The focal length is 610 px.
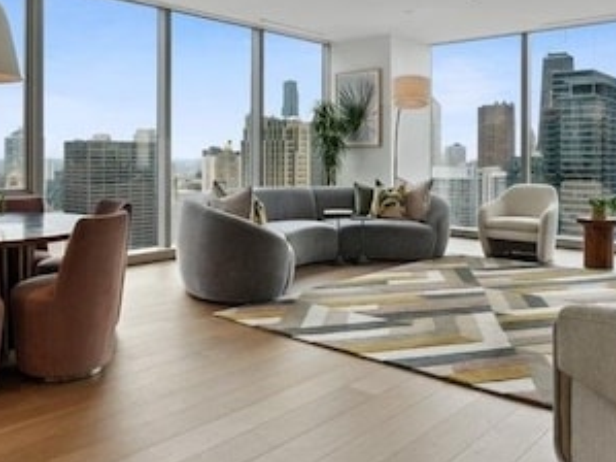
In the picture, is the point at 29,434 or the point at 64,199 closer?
the point at 29,434

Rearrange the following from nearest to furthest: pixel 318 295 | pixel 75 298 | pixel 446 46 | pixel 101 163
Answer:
pixel 75 298 < pixel 318 295 < pixel 101 163 < pixel 446 46

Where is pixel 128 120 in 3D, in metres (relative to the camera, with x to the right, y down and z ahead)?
(-1.88, -1.17, 6.26)

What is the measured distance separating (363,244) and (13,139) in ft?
11.7

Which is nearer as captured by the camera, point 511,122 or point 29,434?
point 29,434

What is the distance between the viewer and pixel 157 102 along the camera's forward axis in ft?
21.2

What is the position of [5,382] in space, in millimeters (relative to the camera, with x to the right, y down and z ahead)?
(-1571, 766, 3250)

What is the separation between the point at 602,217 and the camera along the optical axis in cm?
639

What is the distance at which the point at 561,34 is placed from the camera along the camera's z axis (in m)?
7.51

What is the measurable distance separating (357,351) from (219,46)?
4.63 meters

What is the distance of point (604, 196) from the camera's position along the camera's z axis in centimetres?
745

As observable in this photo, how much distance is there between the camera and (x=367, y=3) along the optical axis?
6258 millimetres

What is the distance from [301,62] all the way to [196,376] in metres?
5.84

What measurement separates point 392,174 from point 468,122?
1350 millimetres

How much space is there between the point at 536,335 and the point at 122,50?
4673 mm

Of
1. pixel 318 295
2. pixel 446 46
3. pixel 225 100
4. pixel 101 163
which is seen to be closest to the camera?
pixel 318 295

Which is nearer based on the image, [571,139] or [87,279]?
[87,279]

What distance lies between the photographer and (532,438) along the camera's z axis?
2.73 metres

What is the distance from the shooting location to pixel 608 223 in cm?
633

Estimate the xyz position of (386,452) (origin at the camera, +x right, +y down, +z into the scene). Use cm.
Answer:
(30, 86, 259)

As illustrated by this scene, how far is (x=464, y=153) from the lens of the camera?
28.0ft

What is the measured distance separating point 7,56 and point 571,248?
6.66 metres

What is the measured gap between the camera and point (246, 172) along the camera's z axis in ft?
25.2
